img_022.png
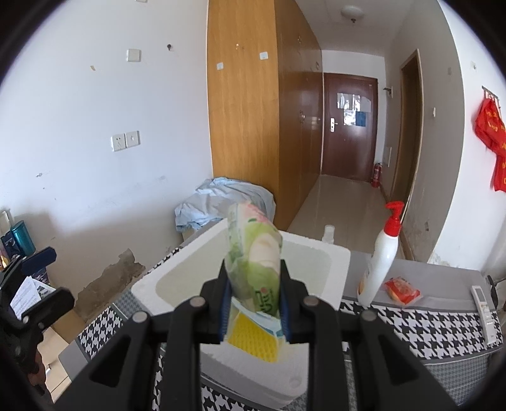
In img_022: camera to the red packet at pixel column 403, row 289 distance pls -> approx. 285 millimeters
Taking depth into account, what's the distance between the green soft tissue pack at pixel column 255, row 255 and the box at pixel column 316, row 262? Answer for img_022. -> approx. 148 millimeters
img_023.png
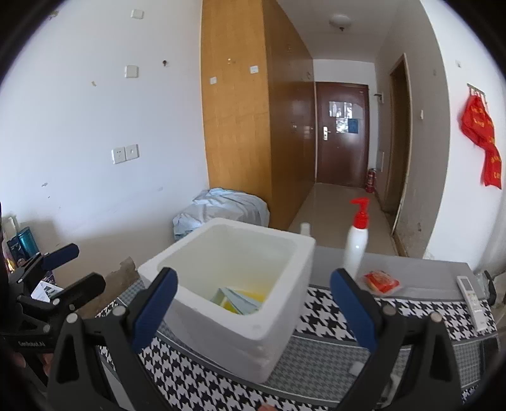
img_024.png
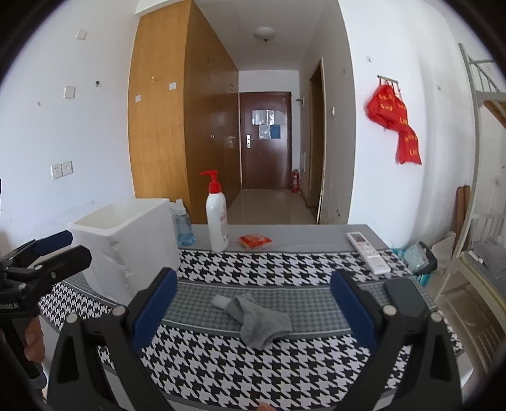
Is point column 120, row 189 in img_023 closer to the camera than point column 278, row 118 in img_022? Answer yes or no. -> yes
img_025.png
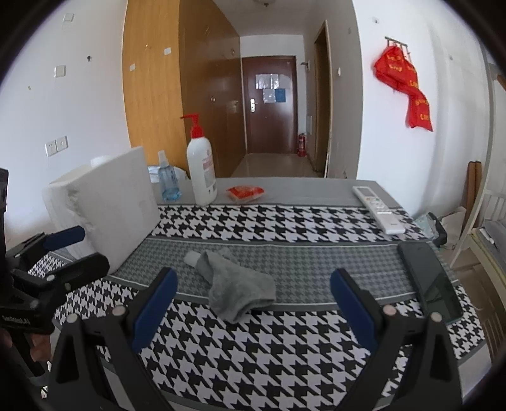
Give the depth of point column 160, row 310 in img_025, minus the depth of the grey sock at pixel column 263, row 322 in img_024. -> -163 millimeters
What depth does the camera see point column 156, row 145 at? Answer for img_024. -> approx. 1409 millimeters
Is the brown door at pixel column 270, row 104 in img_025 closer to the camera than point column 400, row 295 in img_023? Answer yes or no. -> no
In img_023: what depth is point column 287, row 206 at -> approx. 1972 millimeters
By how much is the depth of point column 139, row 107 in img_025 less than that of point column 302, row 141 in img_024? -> 2217 millimeters
